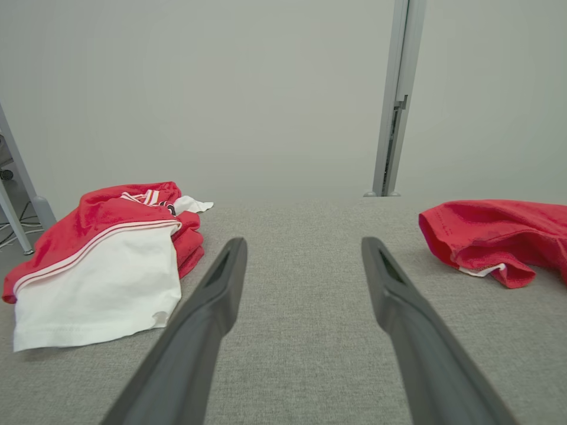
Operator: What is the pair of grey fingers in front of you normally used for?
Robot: They are used for gripping and picking up objects.
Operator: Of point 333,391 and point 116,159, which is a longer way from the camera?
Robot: point 116,159
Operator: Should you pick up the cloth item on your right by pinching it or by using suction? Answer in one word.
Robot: Pinching
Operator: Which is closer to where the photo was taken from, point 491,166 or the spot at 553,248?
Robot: spot at 553,248
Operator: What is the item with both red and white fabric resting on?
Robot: It is resting on the grey, carpet-like surface.
